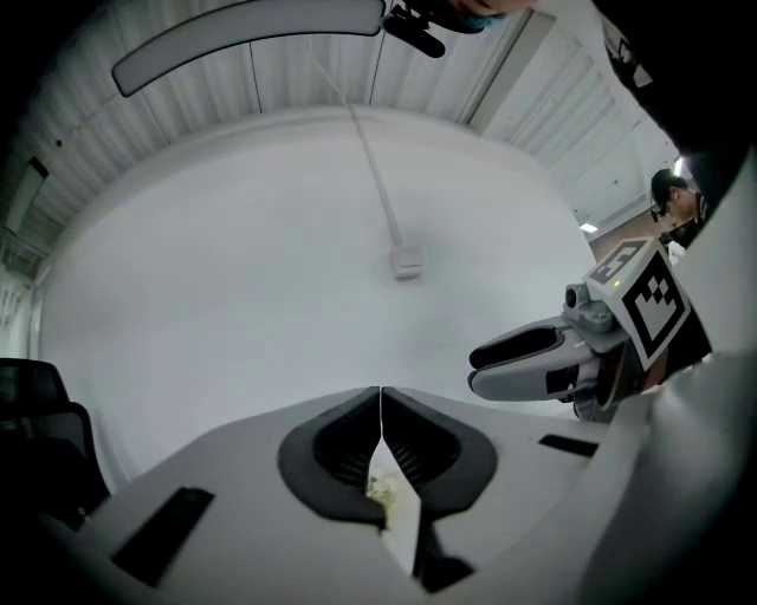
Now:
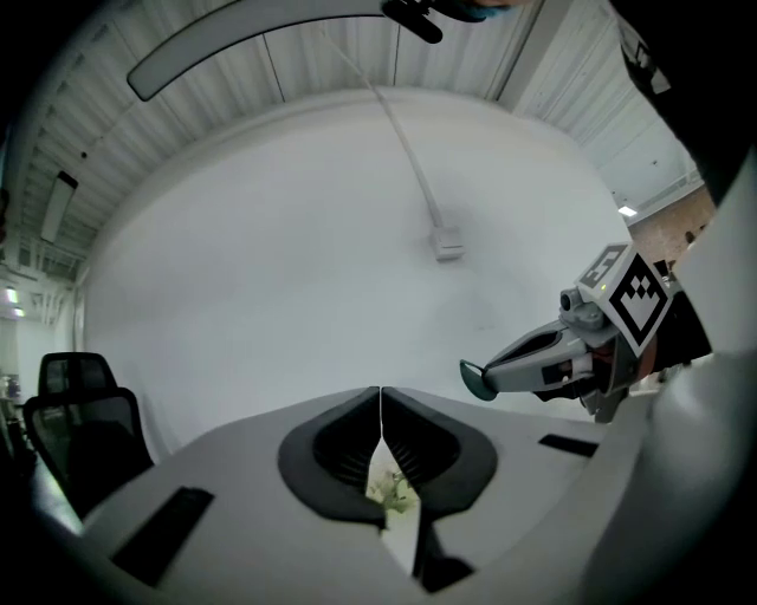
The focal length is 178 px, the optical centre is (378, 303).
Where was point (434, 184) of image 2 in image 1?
[397, 204]
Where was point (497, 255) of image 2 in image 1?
[456, 274]
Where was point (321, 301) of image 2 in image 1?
[275, 318]
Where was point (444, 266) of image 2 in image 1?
[402, 284]
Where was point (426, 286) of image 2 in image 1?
[384, 304]
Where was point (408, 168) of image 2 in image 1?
[373, 186]
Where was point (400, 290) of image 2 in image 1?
[357, 308]
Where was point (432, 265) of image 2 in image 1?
[390, 283]
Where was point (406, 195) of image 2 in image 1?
[368, 213]
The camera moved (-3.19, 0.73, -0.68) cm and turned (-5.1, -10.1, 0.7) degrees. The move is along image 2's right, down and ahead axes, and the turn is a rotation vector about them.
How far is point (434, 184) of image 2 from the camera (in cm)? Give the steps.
Same point in image 1: (397, 204)
Lens distortion: too large to triangulate
Estimated depth ≈ 54.1 cm
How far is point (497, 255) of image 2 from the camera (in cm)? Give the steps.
Same point in image 1: (456, 274)
Lens distortion: too large to triangulate
Estimated depth ≈ 50.6 cm
